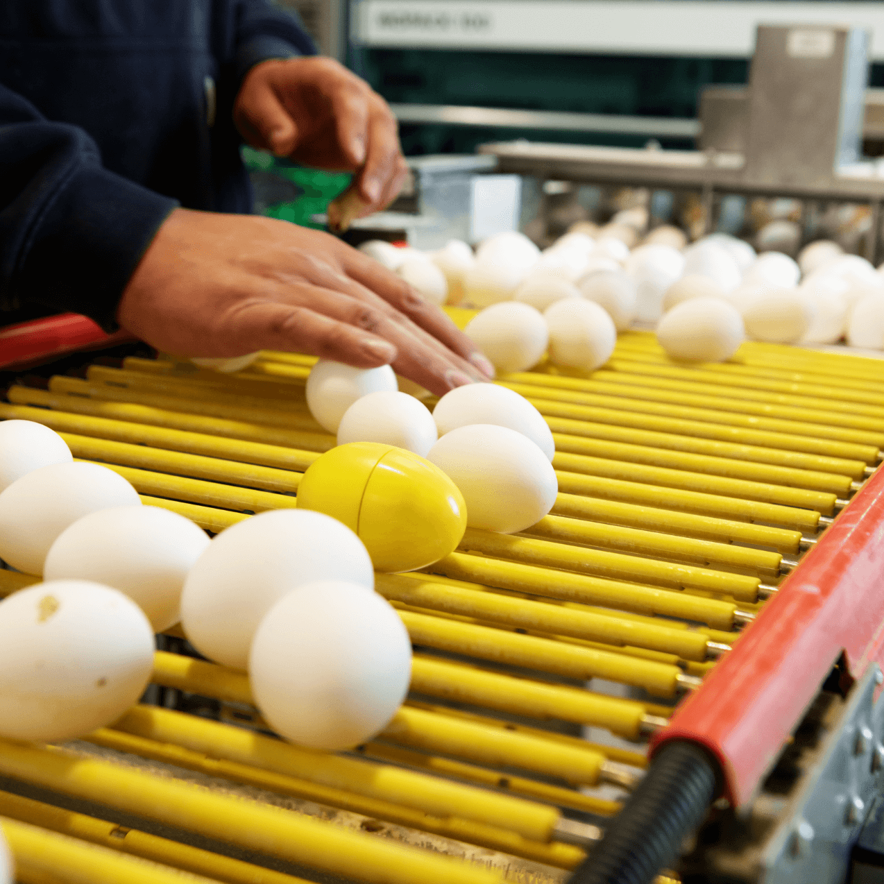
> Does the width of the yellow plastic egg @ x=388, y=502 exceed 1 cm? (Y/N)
Y.
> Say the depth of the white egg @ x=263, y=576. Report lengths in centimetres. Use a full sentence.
The camera sees the white egg @ x=263, y=576 at a depth of 42.1 cm.
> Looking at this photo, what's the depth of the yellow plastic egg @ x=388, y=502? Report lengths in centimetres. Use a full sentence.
The yellow plastic egg @ x=388, y=502 appears at a camera distance of 47.0 cm.
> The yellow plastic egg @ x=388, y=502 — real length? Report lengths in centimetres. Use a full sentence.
Measured end to end, the yellow plastic egg @ x=388, y=502 is approximately 5.3 cm.
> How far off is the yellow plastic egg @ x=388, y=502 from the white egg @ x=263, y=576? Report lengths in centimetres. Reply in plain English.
Straight-line distance, the white egg @ x=263, y=576 to the yellow plastic egg @ x=388, y=502: 6.2 cm.
